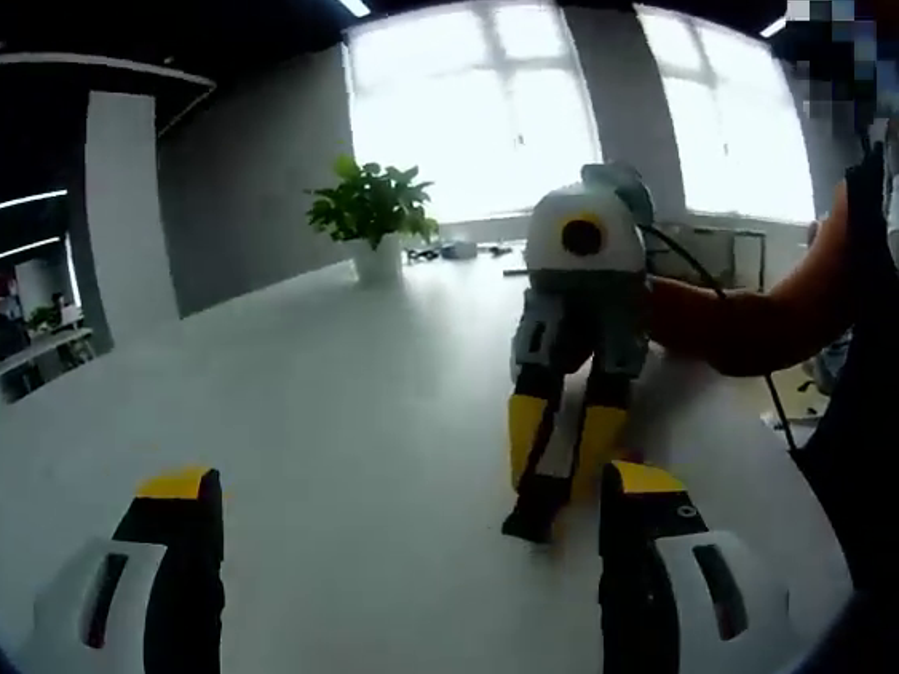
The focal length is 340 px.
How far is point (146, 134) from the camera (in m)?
1.891
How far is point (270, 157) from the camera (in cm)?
242.2
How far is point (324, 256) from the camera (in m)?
2.544
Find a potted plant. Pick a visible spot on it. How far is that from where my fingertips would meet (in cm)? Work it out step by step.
Where the fingertips would meet: at (397, 445), depth ≈ 12.4 cm
Potted plant: at (376, 205), depth ≈ 86.8 cm
Ahead = object depth − fingertip depth = 86.8 − 12.4 = 74.4 cm
Right of the fingertips ≈ -7.3 cm
Down from the fingertips ≈ -34.3 cm
Total distance = √(ahead² + right² + down²) = √(74.4² + (-7.3)² + (-34.3)²) = 82.3 cm
